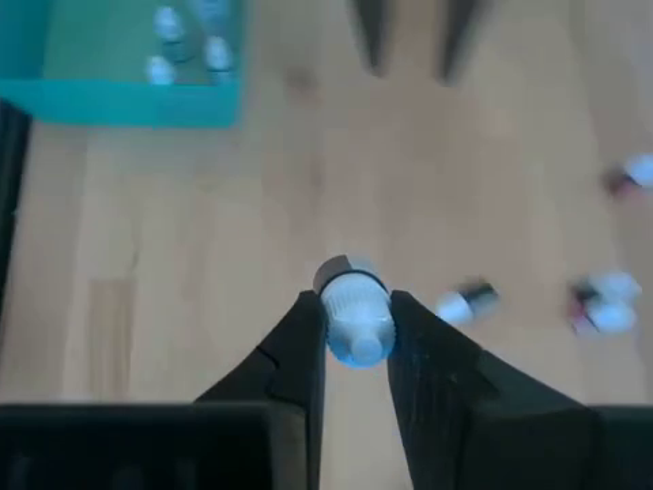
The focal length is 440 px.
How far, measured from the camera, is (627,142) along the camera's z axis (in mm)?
397

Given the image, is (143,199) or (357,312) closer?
(357,312)

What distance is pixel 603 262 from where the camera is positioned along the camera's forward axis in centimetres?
36.4

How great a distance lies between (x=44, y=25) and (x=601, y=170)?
1.615 ft

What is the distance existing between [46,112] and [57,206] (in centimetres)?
7.4

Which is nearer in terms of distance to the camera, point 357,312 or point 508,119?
point 357,312

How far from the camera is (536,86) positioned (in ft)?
1.31

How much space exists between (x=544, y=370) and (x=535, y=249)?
0.306 feet

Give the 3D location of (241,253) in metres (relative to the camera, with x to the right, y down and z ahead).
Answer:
(-0.065, 0.007, 0.331)

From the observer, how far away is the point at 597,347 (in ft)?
1.13

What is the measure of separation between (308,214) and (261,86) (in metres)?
0.12

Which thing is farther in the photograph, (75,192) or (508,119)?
(508,119)

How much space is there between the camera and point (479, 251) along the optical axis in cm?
35.4

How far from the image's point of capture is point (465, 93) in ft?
1.28

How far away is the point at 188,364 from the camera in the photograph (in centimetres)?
30.6

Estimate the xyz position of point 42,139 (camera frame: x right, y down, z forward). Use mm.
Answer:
(-227, -84, 336)

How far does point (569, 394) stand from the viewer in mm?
333

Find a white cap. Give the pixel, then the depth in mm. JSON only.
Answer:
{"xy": [354, 324], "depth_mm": 91}
